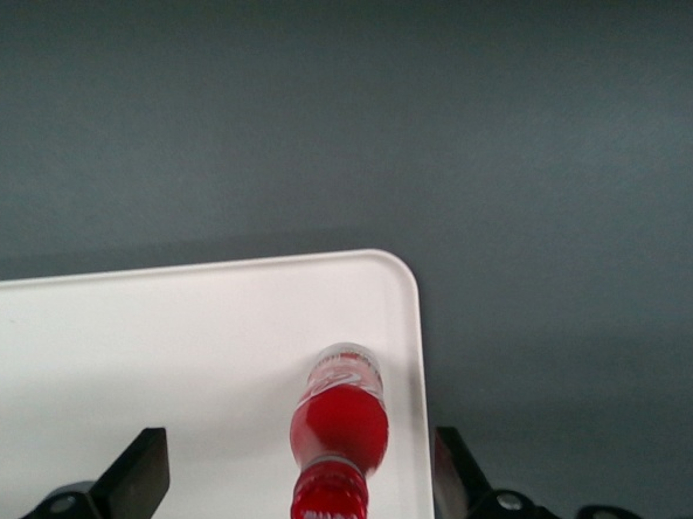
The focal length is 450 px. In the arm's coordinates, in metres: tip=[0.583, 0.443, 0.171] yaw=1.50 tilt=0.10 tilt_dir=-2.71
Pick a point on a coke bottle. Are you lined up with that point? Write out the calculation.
Coke bottle: at (339, 449)
Where the gripper would land: (325, 341)
Offset right in the picture ~ 0.014 m
Offset up in the picture ~ -0.022 m
Picture right, in the arm's axes = (cos(yaw), sin(yaw)) = (cos(1.50), sin(1.50)) = (0.071, 0.997)
Picture up, in the arm's axes = (-sin(yaw), cos(yaw)) = (-0.997, 0.071)
Move = offset right * picture right + offset up * picture up = 0.014 * (0.071, 0.997) + (-0.022) * (-0.997, 0.071) = (0.023, 0.012) m
Target = tip + move = (0.583, 0.443) + (0.023, 0.012) = (0.606, 0.455) m
Distance to move = sqrt(0.023**2 + 0.012**2) = 0.026 m
Lined up (within 0.02 m)? 0.026 >= 0.02, so no
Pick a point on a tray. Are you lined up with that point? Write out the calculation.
Tray: at (122, 364)
Where the gripper would land: (325, 341)
Offset right in the picture ~ -0.158 m
Offset up in the picture ~ -0.016 m
Picture right, in the arm's axes = (cos(yaw), sin(yaw)) = (cos(1.50), sin(1.50)) = (0.071, 0.997)
Picture up, in the arm's axes = (-sin(yaw), cos(yaw)) = (-0.997, 0.071)
Move = offset right * picture right + offset up * picture up = -0.158 * (0.071, 0.997) + (-0.016) * (-0.997, 0.071) = (0.005, -0.159) m
Target = tip + move = (0.583, 0.443) + (0.005, -0.159) = (0.588, 0.284) m
Distance to move = sqrt(0.005**2 + (-0.159)**2) = 0.159 m
Lined up (within 0.02 m)? 0.159 >= 0.02, so no
